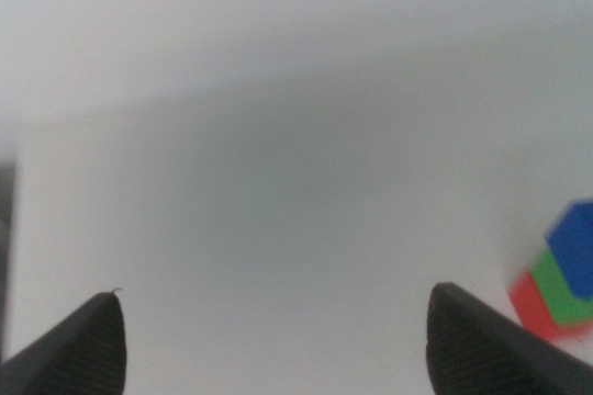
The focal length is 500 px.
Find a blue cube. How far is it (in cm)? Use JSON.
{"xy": [578, 237], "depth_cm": 34.7}
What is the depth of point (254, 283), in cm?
49.3
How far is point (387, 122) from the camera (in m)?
0.584
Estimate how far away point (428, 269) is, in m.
0.482
